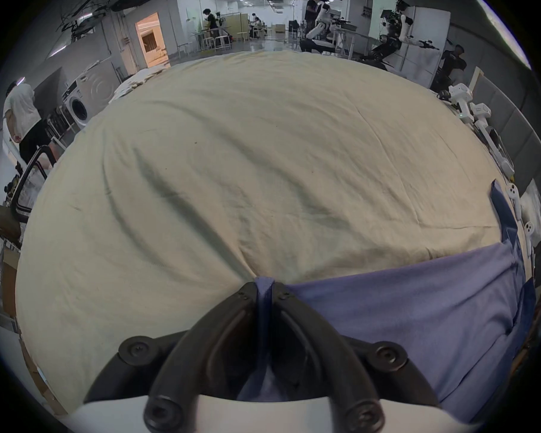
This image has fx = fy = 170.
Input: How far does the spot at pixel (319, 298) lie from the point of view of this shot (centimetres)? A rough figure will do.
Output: ~10 cm
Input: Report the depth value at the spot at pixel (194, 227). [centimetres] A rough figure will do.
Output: ~11 cm
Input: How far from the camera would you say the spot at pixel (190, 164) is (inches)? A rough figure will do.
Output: ~5 in
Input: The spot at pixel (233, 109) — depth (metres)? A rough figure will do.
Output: ~0.19 m
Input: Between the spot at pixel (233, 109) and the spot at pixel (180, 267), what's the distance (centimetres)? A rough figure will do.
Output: ~19 cm
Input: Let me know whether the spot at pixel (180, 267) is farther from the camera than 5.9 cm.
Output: yes
